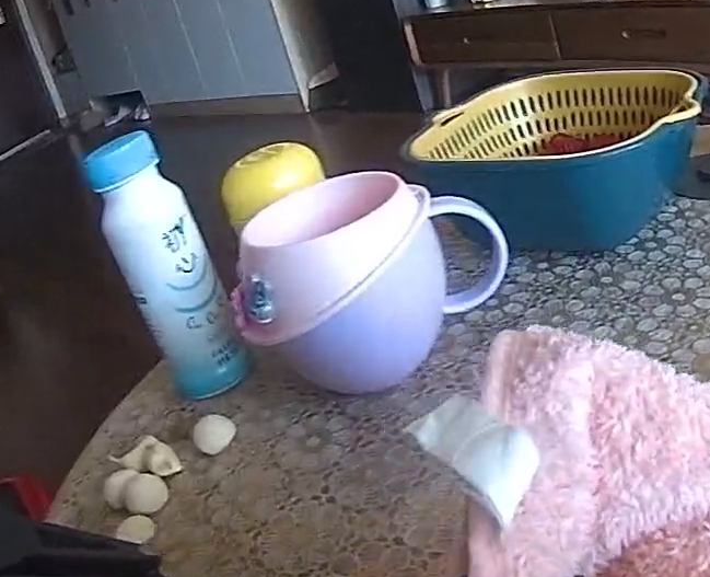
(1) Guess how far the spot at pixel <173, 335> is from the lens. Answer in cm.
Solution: The depth is 47cm.
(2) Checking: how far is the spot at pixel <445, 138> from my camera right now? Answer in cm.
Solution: It's roughly 55cm from the lens.
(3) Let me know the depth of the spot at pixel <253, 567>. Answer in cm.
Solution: Maybe 34cm.
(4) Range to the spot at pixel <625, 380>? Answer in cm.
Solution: Approximately 15cm.
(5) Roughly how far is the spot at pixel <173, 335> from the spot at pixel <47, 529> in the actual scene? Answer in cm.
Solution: Just about 25cm.
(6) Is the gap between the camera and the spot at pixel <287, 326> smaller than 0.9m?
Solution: Yep
